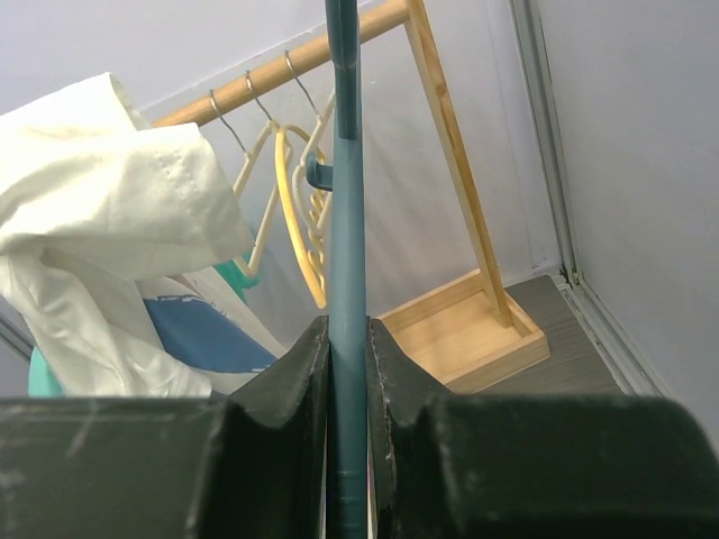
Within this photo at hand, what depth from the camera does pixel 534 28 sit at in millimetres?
649

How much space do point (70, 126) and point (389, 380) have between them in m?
0.179

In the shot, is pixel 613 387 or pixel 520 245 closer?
pixel 613 387

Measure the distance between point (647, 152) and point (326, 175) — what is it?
18.39 inches

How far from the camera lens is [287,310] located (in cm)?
98.0

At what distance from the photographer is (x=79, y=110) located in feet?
0.609

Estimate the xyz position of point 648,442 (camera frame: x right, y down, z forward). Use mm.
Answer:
(21, 12, 31)

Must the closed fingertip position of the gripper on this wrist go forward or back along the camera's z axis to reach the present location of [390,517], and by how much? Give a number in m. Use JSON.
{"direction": "back", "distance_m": 0.081}

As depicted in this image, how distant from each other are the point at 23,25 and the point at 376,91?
1.811 feet

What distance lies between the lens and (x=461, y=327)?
851 mm

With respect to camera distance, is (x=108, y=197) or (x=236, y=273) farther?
(x=236, y=273)

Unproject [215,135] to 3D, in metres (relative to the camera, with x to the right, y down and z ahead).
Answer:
(-0.242, -0.243, 0.768)

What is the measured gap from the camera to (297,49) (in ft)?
1.630

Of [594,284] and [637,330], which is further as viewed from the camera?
[594,284]

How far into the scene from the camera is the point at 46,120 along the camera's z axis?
7.23 inches

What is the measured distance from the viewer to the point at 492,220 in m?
0.855

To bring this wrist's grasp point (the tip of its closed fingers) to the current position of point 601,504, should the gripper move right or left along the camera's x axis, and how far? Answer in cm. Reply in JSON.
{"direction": "right", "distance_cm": 1.9}

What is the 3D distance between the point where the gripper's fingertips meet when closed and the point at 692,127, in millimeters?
416

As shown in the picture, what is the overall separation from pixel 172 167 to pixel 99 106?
0.038 metres

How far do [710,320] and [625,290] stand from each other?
21.5cm

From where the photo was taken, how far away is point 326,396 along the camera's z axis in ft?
0.373

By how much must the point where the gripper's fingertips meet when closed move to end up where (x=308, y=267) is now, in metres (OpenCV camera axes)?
(-0.042, -0.024, 0.286)

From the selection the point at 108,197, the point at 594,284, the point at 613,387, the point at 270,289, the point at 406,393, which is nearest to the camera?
the point at 406,393

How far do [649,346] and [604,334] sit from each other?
8.5cm

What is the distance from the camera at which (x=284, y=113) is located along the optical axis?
74.3 cm

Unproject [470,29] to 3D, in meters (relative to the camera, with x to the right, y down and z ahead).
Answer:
(0.179, -0.376, 0.673)

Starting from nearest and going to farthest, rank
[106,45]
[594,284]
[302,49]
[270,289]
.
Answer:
[302,49]
[106,45]
[594,284]
[270,289]
